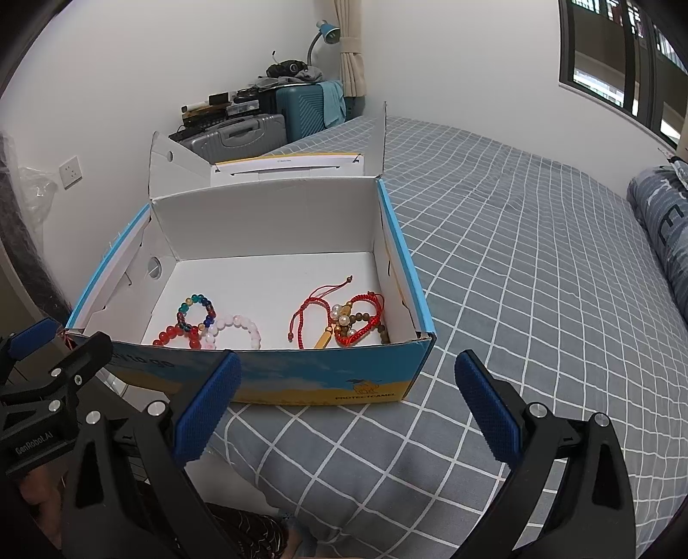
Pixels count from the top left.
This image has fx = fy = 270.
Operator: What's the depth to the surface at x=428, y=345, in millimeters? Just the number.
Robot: 163
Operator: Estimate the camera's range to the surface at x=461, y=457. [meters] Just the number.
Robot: 0.182
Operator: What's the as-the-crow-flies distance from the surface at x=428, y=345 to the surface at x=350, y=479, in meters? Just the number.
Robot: 0.136
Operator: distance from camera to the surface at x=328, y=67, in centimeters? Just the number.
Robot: 109.5
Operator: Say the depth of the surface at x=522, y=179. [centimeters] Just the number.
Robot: 74.8
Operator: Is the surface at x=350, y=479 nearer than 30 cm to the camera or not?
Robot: Yes
